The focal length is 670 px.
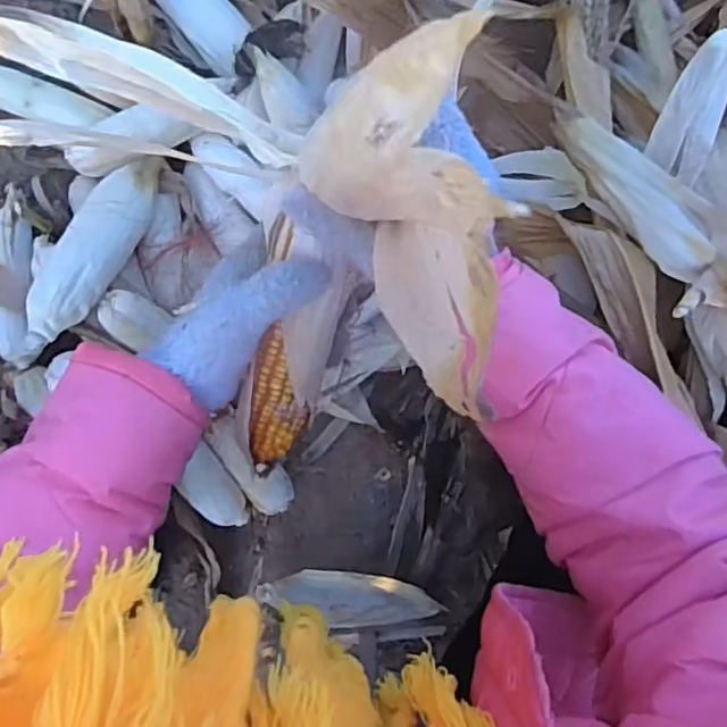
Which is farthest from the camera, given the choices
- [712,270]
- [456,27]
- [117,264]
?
[117,264]

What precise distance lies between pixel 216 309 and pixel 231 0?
2.144 feet

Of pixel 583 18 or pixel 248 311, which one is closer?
pixel 248 311

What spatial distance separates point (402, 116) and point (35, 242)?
65.4cm

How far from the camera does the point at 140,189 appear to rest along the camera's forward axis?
753 millimetres

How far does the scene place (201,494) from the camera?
2.625 ft

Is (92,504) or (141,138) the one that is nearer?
(92,504)

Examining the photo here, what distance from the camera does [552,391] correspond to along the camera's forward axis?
35.9cm

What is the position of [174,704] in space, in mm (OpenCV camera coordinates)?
(-42, 77, 150)

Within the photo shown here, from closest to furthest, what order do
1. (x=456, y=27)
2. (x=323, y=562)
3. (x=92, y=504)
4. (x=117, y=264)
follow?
(x=456, y=27) → (x=92, y=504) → (x=117, y=264) → (x=323, y=562)

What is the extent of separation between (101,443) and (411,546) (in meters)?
0.578

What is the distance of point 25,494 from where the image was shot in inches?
13.61

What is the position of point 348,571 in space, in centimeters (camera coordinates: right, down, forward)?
(-1.9, 26.0, 83.5)

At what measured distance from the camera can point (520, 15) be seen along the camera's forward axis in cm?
66.5

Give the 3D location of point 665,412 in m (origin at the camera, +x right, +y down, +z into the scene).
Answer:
(0.166, 0.027, 0.369)

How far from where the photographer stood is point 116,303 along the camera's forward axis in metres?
0.728

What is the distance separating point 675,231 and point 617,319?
0.089m

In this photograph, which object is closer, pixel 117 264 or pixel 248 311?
pixel 248 311

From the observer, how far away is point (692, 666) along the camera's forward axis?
29.4cm

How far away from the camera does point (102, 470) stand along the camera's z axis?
0.344m

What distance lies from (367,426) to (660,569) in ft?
1.725

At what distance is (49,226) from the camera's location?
76.0 cm

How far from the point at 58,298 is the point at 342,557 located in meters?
0.450
